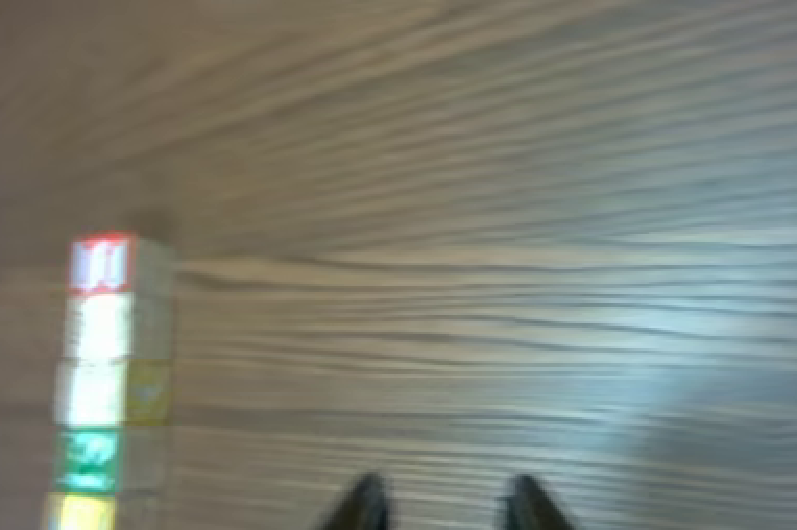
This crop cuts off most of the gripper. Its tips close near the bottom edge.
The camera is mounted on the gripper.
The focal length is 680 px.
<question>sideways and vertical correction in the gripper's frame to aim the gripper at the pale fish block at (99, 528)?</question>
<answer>The alignment correction needed for the pale fish block at (99, 528) in the gripper frame is 15.4 cm left and 16.0 cm down.</answer>
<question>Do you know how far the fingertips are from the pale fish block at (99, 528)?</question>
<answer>The pale fish block at (99, 528) is 26.8 cm away.</answer>
